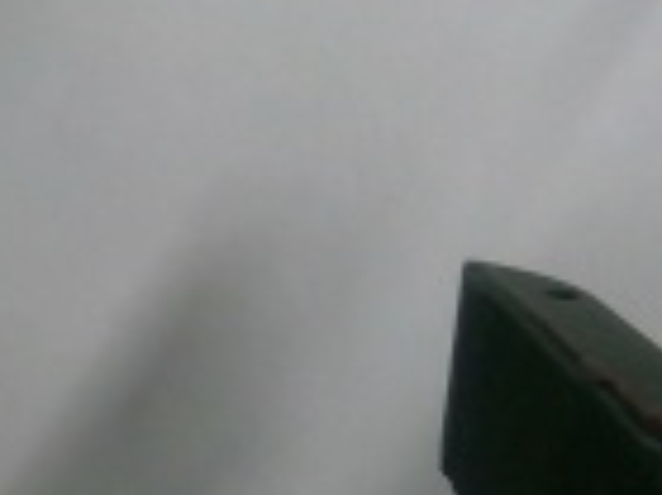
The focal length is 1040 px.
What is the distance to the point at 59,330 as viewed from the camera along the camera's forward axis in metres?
0.141

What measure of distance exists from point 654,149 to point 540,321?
69mm

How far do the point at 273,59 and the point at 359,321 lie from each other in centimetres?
3.8

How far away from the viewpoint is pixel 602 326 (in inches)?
3.72

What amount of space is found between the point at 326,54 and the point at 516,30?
2.6 cm

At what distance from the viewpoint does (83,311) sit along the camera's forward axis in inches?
5.56

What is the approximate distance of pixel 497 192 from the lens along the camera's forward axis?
0.496 feet

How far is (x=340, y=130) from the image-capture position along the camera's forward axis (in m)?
0.146

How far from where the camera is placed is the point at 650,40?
0.153m

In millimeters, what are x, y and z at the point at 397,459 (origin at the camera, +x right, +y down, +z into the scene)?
(9, 30, 152)

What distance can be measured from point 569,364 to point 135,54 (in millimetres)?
77

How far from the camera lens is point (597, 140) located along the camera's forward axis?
153mm

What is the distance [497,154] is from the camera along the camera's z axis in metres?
0.151

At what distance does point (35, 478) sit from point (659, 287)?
0.302 ft

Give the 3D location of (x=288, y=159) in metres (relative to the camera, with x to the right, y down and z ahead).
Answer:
(-0.006, -0.012, 0.145)

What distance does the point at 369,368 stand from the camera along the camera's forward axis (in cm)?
15.0

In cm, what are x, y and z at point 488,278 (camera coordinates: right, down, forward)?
(1.4, 0.3, 10.2)

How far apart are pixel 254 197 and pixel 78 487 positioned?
4.8 centimetres
